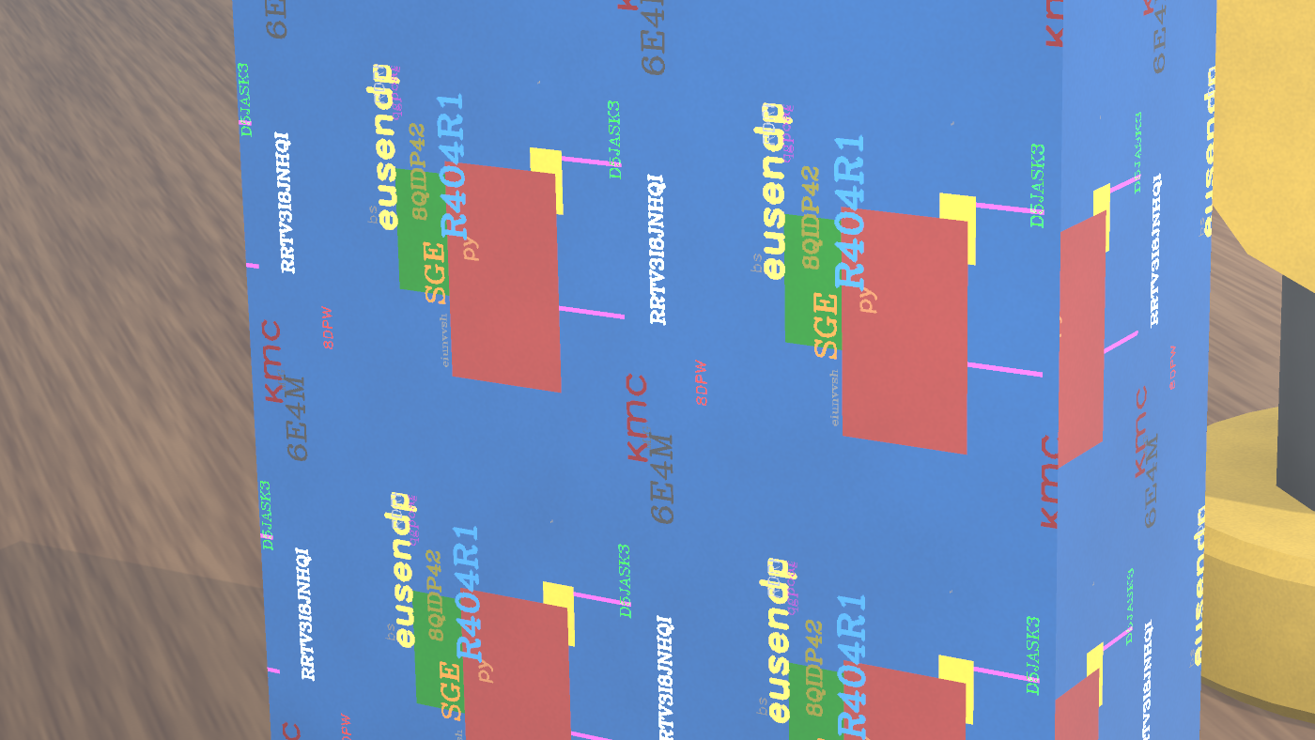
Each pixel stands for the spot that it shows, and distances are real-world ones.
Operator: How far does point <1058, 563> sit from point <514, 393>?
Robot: approximately 0.104 m
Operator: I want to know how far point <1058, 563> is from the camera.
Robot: approximately 0.558 m
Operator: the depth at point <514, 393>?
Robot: approximately 0.605 m
